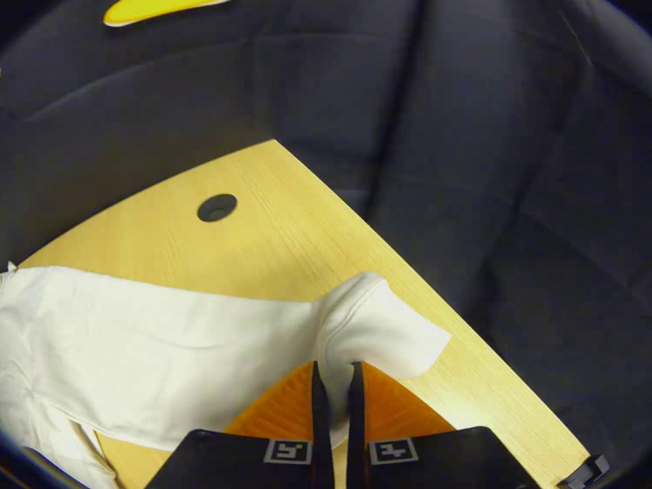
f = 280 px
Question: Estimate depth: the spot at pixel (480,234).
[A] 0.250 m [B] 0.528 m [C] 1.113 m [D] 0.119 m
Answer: [B] 0.528 m

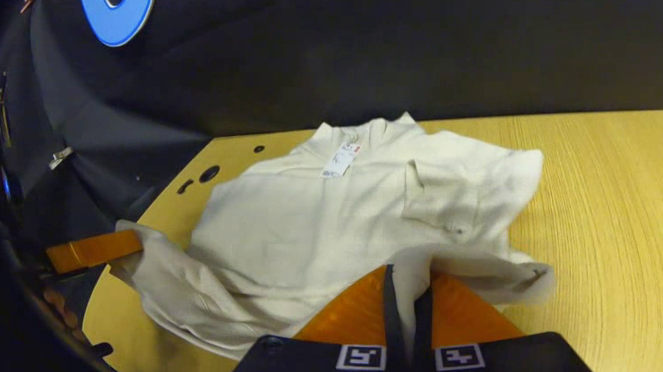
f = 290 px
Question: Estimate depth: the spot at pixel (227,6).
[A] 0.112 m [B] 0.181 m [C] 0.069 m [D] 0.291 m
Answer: [D] 0.291 m

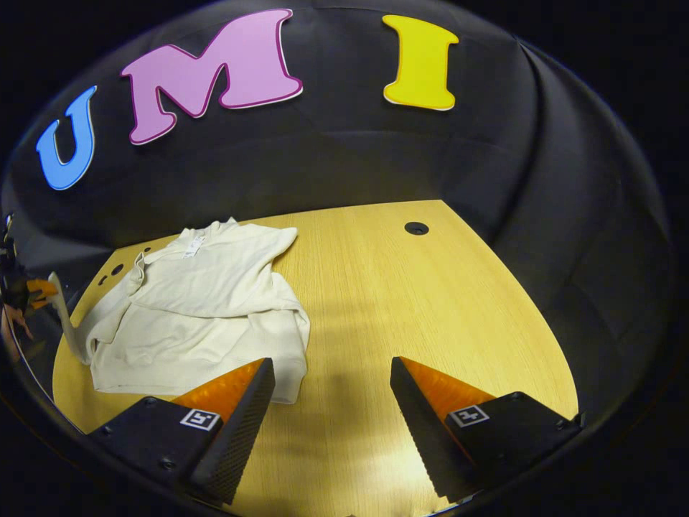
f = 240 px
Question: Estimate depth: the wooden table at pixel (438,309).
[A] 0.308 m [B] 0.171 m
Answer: [A] 0.308 m

